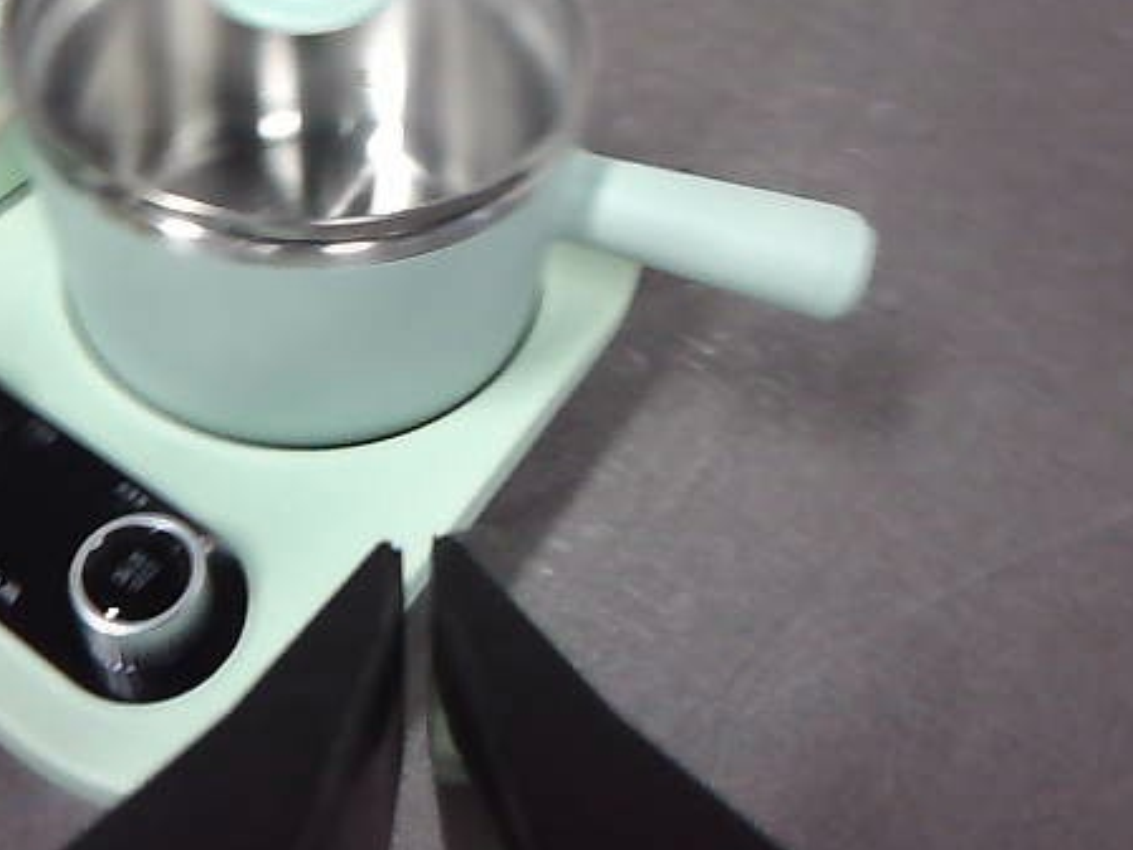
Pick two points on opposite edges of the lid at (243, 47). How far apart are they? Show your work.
Real span ≈ 15.0 cm
Endpoints: (8, 47), (581, 47)
Span in pixels = 581 − 8 = 573 px
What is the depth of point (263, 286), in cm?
27.1
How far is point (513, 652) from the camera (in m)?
0.094
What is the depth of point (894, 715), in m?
0.344
